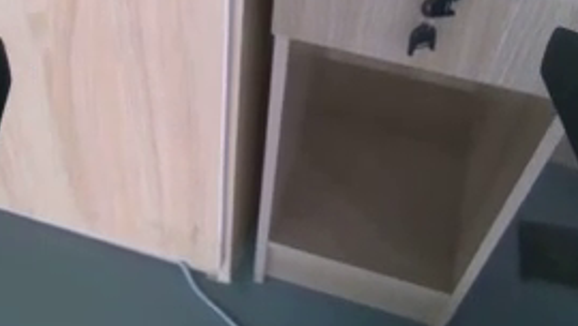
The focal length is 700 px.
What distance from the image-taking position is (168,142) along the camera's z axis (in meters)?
0.802

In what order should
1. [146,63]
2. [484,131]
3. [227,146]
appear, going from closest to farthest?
[146,63] → [227,146] → [484,131]

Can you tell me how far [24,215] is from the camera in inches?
40.44

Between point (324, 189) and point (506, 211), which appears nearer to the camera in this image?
point (506, 211)

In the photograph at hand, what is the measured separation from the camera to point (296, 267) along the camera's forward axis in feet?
3.480

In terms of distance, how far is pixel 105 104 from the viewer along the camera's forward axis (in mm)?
767

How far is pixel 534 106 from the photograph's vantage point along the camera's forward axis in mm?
764

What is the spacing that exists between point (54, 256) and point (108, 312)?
0.127 m

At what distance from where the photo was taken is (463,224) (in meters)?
1.006

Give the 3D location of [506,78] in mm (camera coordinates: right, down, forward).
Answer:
(189, -75, 633)

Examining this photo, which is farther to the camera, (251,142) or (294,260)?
(294,260)

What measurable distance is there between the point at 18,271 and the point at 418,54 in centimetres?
73.2

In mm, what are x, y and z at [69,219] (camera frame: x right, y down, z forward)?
(-322, 85, 1006)

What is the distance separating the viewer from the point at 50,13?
2.192ft

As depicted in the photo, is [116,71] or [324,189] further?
[324,189]

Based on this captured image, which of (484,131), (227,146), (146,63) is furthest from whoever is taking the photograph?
(484,131)

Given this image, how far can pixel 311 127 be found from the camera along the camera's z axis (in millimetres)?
1120

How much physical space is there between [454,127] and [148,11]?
0.646 m

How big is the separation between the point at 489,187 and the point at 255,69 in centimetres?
34.7

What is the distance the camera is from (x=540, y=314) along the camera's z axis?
112.3 centimetres

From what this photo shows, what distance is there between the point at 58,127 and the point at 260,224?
0.981 ft

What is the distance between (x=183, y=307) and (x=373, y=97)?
1.474ft

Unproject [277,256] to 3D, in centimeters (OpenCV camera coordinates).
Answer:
(-2.0, 13.6, 104.6)
